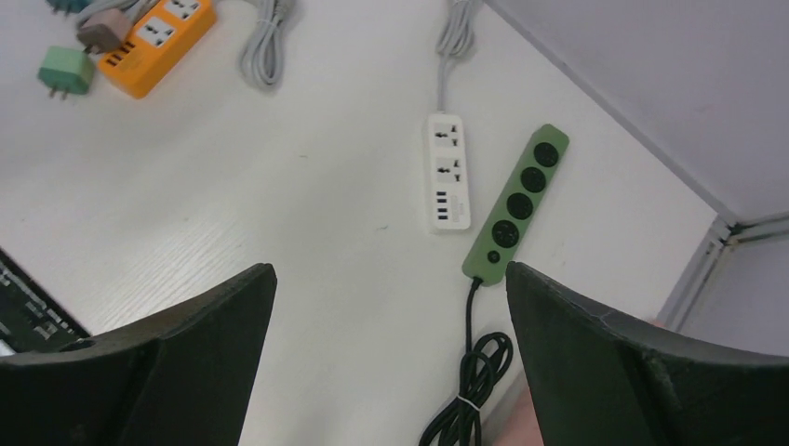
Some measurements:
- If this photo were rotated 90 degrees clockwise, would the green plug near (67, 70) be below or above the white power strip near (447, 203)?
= above
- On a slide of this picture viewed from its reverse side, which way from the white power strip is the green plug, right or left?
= right
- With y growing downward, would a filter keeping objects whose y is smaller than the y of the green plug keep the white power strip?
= no
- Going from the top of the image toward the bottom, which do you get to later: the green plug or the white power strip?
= the white power strip
